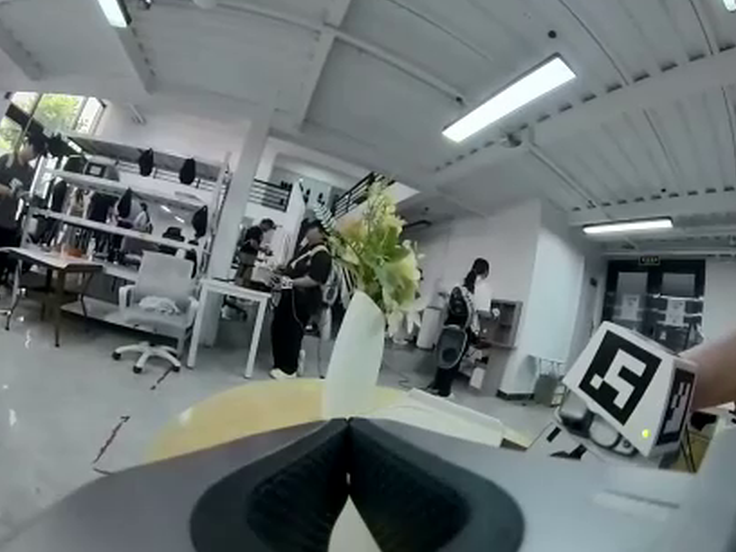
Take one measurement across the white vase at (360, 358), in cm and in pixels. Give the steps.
Physical size ≈ 7.0 cm
Edges: (333, 351), (380, 363)
Apparent size = √((380 - 333)² + (363 - 351)²) = 49 px
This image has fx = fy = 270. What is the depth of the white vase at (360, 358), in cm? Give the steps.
Distance from the camera = focal length · physical size / apparent size = 270 · 7.0 / 49 = 38.6 cm
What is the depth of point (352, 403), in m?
0.36
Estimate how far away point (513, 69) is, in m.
1.67
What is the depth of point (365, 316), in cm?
37.6
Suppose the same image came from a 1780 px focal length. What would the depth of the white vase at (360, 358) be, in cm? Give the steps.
Distance from the camera = focal length · physical size / apparent size = 1780 · 7.0 / 49 = 254.3 cm
